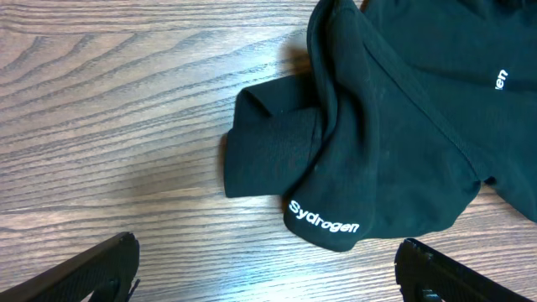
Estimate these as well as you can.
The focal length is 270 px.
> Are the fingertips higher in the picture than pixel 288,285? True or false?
True.
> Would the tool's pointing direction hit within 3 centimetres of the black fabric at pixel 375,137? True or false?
False.
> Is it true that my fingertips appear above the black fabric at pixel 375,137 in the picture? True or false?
False.
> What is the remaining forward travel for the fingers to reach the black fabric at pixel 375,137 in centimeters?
7.4 centimetres.
